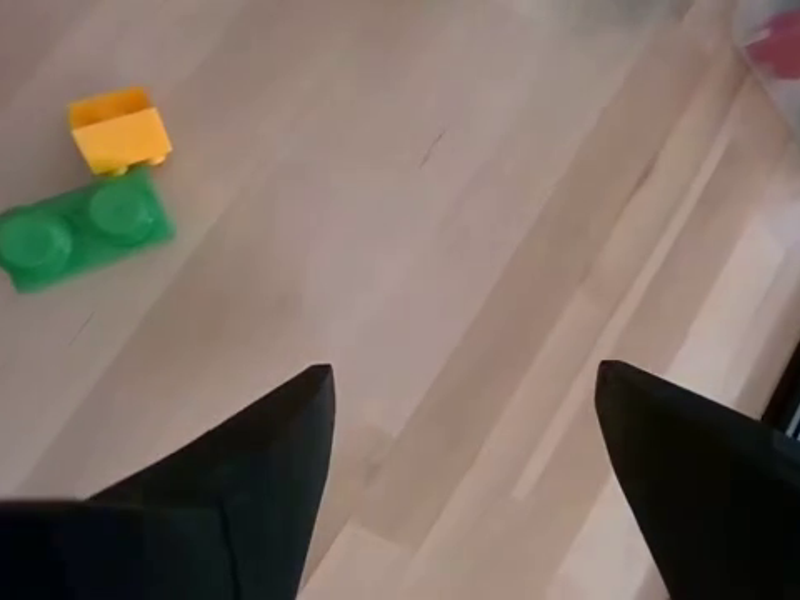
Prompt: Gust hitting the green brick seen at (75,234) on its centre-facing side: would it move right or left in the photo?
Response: left

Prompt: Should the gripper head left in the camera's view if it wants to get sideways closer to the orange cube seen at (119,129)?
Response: yes

